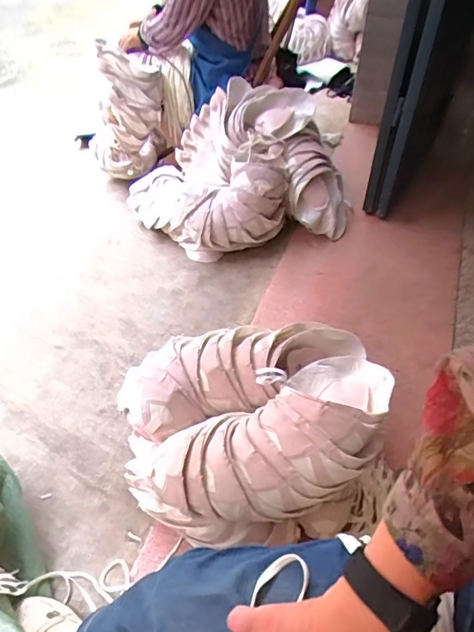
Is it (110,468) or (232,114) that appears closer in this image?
(110,468)

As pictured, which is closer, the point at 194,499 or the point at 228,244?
the point at 194,499

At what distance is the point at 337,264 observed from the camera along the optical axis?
139.9 cm

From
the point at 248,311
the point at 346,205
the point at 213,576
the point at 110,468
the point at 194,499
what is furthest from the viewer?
the point at 346,205

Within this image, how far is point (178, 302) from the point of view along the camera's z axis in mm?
1306

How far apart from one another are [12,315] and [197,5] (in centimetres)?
111.1

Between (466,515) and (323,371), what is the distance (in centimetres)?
57.1

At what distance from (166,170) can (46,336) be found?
0.714 m

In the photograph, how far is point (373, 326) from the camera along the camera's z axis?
1190 millimetres

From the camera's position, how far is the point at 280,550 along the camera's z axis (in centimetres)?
45.7

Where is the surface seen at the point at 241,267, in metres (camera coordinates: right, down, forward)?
(0.015, -0.151, 1.398)

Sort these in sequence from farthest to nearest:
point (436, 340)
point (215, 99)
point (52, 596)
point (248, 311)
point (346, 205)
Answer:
point (346, 205)
point (215, 99)
point (248, 311)
point (436, 340)
point (52, 596)

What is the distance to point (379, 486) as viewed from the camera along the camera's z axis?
0.894 m

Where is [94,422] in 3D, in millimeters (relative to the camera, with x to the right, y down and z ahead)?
(-336, 249, 1054)

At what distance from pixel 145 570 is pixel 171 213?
97.0cm

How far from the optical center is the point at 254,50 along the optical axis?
1563 millimetres

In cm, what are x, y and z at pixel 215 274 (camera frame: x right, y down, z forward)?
(-6.7, -13.0, 139.6)

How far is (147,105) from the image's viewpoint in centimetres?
154.0

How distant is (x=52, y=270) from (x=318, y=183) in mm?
893

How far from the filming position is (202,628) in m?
0.408

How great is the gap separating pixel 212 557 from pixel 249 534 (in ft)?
1.031

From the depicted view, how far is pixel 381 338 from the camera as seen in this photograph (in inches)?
45.46

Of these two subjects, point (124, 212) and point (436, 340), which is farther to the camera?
point (124, 212)
